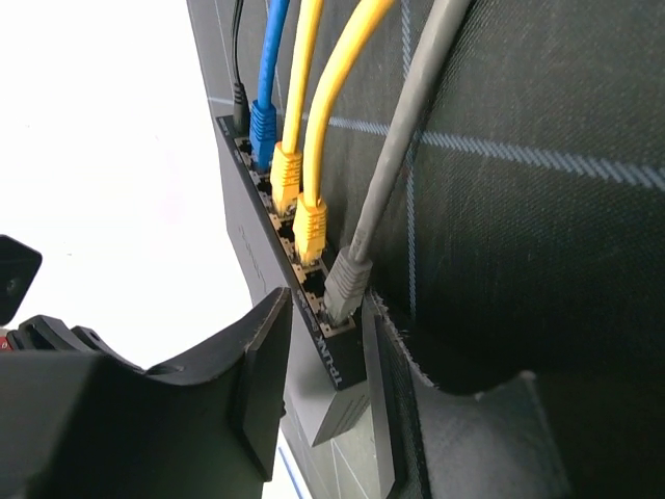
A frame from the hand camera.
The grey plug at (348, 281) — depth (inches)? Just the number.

5.3

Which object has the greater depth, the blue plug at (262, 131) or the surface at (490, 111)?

blue plug at (262, 131)

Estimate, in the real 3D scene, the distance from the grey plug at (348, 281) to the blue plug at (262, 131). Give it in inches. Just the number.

3.2

